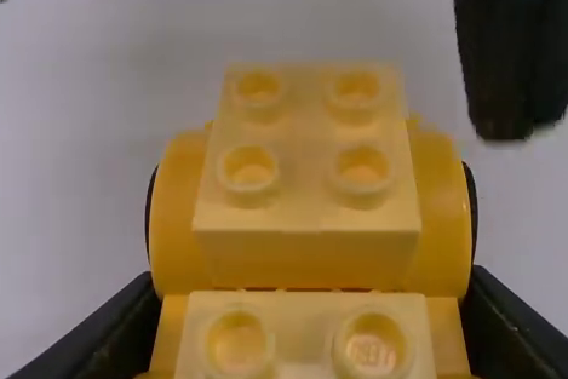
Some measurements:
The yellow block at 290,350: nearer than 1.7 centimeters to the end effector's fingertips? Yes or no?
No
